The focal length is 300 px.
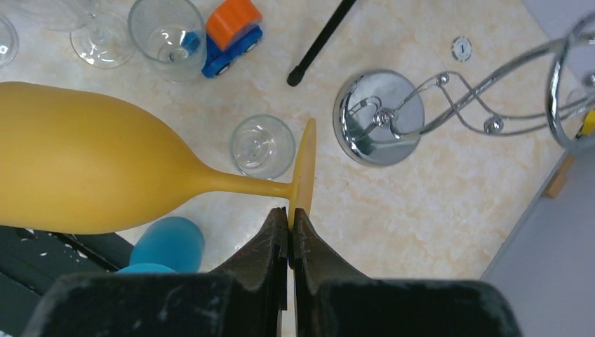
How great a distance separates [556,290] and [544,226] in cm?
13.4

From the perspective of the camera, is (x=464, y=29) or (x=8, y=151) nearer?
(x=8, y=151)

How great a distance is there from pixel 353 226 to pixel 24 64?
1.525 ft

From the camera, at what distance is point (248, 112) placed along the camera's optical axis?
0.414 meters

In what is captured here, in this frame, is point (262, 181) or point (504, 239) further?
point (504, 239)

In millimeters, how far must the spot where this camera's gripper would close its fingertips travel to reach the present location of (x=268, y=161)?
169

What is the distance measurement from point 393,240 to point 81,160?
17.67 inches

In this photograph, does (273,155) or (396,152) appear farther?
(396,152)

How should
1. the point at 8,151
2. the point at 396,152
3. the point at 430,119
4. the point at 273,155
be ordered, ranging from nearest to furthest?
the point at 8,151 → the point at 273,155 → the point at 396,152 → the point at 430,119

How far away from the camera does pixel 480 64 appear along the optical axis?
514 millimetres

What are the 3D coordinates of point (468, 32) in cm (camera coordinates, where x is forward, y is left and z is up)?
(50.4, -28.6, 23.1)

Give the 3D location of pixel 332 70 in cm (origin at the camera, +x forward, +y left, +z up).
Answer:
(44.3, -5.0, 14.6)

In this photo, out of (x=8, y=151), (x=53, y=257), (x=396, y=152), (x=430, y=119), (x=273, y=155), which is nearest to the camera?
(x=8, y=151)

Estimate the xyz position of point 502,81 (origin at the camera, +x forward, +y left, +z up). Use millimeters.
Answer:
(529, -360, 156)

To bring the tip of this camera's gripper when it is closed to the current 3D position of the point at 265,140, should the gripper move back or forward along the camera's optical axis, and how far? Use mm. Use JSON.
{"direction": "forward", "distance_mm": 163}

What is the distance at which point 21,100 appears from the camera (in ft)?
0.455

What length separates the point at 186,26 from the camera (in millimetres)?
327

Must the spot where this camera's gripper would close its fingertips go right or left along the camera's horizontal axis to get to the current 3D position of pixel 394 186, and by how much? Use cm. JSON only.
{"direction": "right", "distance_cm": 15.8}

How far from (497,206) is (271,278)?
0.600 metres

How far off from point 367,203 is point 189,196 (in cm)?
35.7

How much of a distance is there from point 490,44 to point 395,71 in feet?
0.646

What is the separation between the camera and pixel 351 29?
447mm

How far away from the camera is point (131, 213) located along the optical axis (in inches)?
5.74

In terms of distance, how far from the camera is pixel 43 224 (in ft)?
0.474

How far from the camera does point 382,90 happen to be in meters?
0.443

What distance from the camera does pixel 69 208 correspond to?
0.452ft

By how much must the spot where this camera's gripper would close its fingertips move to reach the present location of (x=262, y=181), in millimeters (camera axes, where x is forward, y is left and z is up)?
(5, 14, 15)
